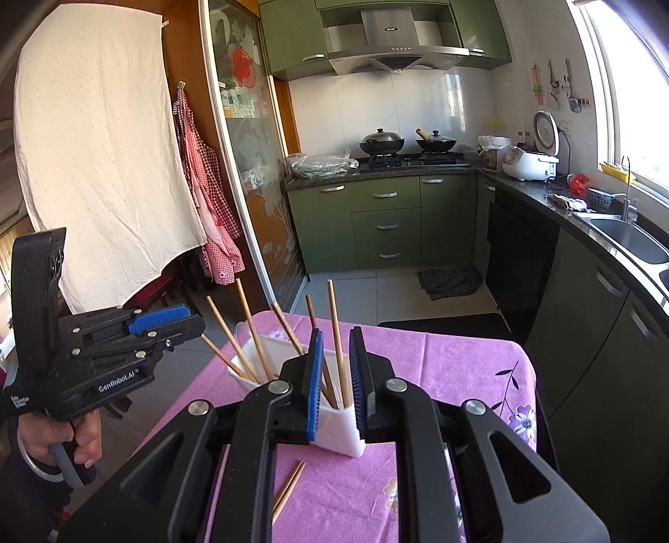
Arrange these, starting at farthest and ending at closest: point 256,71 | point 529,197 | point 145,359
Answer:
point 256,71 > point 529,197 > point 145,359

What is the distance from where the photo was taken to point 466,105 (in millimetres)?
1559

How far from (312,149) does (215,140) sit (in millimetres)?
1117

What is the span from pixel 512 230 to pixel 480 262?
23.96 inches

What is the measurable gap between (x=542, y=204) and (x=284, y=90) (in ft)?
6.364

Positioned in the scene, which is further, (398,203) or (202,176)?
(398,203)

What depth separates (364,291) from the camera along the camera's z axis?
1.840 meters

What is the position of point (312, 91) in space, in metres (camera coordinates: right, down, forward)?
(-0.165, -1.500, 1.708)

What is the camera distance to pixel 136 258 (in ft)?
2.761

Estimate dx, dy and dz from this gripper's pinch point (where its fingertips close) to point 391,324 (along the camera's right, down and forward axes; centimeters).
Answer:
(35.0, 25.8, 136.8)

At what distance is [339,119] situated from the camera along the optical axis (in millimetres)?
1809

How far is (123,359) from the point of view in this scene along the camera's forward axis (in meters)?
0.111

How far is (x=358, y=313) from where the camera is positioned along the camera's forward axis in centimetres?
165.1

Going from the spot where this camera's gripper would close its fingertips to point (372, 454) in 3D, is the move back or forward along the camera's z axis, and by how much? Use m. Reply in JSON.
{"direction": "forward", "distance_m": 0.150}

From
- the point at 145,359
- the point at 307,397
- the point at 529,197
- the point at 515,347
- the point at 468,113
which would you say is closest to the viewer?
the point at 307,397

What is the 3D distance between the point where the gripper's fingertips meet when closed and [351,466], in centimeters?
25.6

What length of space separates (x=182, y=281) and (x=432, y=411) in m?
2.174

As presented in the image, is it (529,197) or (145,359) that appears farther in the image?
(529,197)

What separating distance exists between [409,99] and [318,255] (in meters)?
1.473

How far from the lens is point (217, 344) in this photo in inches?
61.88

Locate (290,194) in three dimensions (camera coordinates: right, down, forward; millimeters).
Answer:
(-283, -544, 1666)

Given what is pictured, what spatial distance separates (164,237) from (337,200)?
3.555ft

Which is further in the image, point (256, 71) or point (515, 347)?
point (256, 71)

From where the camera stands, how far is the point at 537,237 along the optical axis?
0.799 meters

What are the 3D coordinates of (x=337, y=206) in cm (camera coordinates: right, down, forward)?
(3.5, -45.7, 167.7)

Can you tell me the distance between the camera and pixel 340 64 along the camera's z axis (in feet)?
4.380

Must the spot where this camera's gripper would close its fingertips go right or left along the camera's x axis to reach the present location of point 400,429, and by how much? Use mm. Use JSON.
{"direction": "right", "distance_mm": 17}
